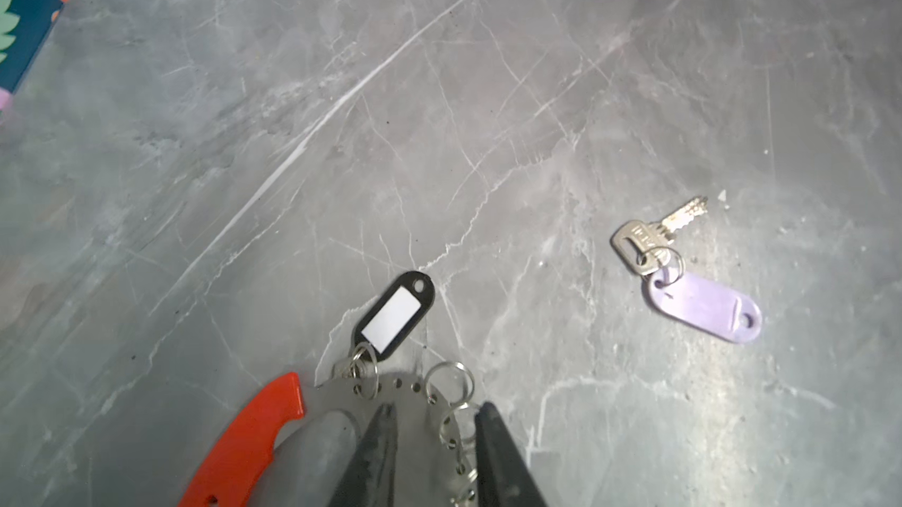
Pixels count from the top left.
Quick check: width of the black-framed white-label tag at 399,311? 2.2 cm
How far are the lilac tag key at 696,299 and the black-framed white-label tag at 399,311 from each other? 14.1 cm
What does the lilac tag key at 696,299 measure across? 2.2 cm
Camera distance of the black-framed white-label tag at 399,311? 18.1 cm
